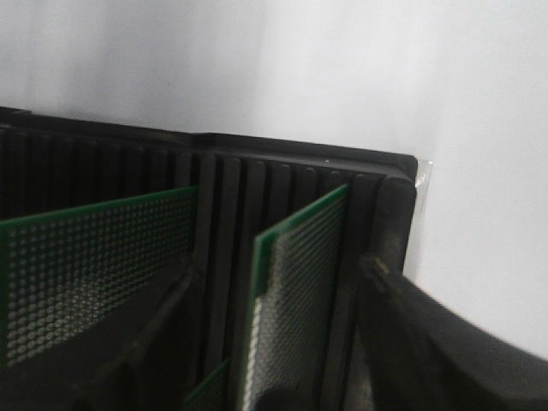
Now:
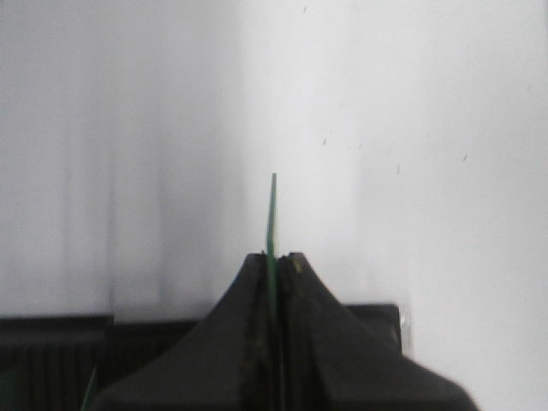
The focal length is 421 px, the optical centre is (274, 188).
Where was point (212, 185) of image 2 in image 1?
out of view
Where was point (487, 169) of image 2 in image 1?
out of view
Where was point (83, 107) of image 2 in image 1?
out of view
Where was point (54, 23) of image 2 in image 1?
out of view
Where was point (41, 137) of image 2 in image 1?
out of view
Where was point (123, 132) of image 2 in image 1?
out of view
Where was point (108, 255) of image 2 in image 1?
[30, 36]
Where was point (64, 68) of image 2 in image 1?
out of view
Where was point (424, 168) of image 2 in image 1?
out of view
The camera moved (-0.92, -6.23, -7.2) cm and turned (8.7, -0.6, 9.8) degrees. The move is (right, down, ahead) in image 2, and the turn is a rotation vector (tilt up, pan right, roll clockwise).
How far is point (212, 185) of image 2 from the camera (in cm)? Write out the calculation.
Same point in image 1: out of view, so can't triangulate
Depth ≈ 27.0 cm
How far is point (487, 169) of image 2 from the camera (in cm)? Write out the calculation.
Same point in image 1: out of view, so can't triangulate
Depth ≈ 25.4 cm
